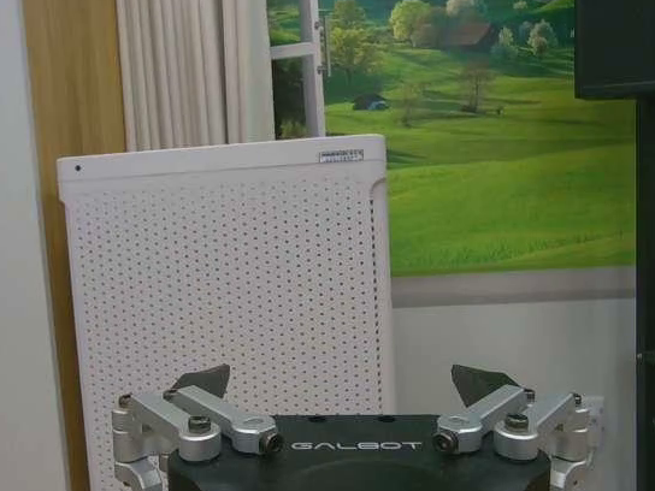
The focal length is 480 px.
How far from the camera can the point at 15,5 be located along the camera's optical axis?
82.4 cm

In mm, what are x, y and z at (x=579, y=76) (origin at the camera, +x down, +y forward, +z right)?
(-333, 957, 497)

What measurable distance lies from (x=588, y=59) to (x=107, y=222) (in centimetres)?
95.3

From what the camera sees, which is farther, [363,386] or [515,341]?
[515,341]

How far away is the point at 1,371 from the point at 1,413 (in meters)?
0.08

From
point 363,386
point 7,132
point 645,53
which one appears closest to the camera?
point 363,386

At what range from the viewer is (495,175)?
1.24 meters

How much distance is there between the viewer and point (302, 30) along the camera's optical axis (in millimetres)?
1273

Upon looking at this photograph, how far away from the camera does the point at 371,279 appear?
0.76 meters

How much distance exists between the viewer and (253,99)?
1.14 m

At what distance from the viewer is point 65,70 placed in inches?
37.13

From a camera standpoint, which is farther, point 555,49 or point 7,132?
point 555,49

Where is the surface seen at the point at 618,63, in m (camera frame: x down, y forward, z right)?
(-0.356, 0.951, 0.568)

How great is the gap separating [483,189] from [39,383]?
3.567 ft

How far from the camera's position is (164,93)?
3.785 feet

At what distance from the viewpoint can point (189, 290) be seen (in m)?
0.79

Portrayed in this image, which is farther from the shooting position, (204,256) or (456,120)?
(456,120)

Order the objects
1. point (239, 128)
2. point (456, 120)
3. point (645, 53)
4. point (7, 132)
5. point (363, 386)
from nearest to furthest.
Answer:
1. point (363, 386)
2. point (7, 132)
3. point (645, 53)
4. point (239, 128)
5. point (456, 120)

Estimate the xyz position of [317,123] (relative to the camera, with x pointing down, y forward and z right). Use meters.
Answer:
(-0.324, 1.278, -0.028)

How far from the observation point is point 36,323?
84.1 cm

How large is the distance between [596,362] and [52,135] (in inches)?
53.72

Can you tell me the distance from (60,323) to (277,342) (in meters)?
0.42

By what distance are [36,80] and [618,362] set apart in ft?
4.79
